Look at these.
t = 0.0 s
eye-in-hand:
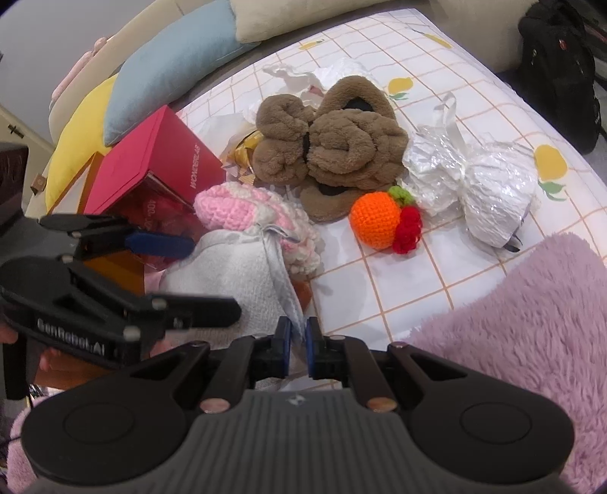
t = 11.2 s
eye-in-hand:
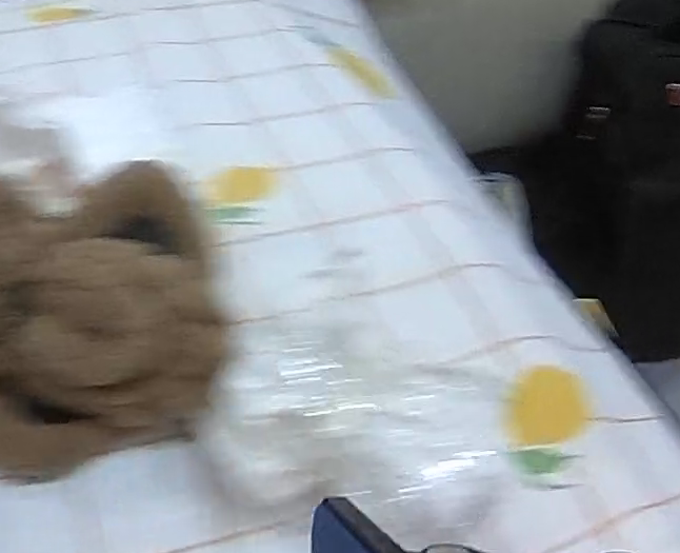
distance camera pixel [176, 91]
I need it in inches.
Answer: 18.5 in
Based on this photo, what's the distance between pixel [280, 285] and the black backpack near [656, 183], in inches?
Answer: 22.4 in
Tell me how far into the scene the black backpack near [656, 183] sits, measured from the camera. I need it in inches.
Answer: 31.1 in
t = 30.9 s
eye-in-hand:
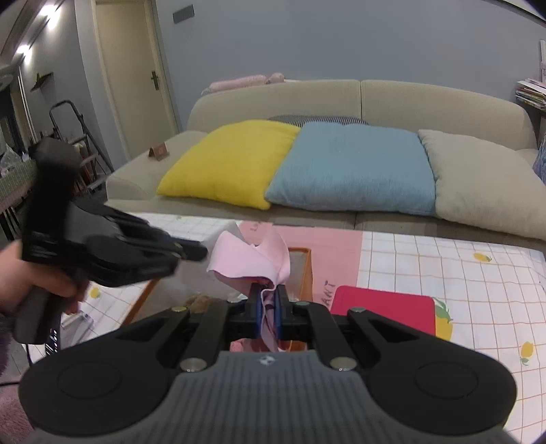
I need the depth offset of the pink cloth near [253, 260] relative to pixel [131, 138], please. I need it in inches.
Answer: -84.1 in
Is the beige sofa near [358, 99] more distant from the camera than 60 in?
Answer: nope
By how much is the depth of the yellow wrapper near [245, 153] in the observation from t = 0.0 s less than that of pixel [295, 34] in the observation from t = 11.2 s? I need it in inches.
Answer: 11.3 in
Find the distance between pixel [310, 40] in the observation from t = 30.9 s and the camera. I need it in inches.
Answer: 41.9 in
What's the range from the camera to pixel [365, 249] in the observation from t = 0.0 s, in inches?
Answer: 8.8 in
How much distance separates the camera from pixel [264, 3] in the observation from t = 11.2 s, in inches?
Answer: 22.3 in
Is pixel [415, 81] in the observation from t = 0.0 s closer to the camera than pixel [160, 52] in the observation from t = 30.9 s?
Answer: yep
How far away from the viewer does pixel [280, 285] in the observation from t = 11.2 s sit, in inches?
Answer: 14.5 in
